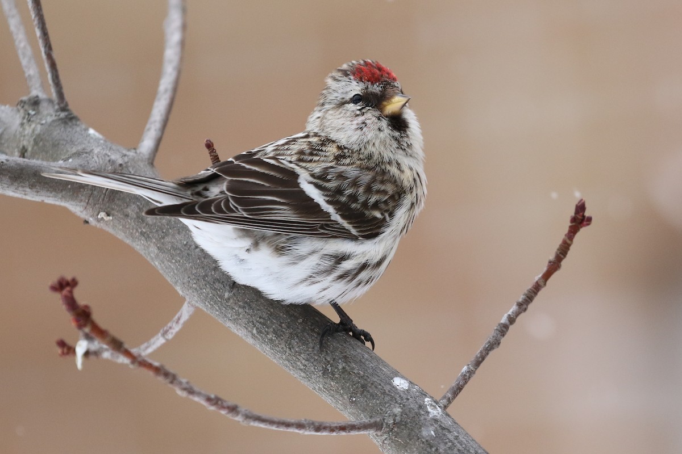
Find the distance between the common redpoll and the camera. 314 millimetres.
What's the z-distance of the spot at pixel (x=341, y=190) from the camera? 321 millimetres.
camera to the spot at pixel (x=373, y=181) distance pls 328 millimetres.
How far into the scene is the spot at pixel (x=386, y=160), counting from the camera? 338 millimetres.
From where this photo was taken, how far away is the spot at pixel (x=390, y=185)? 332 millimetres.
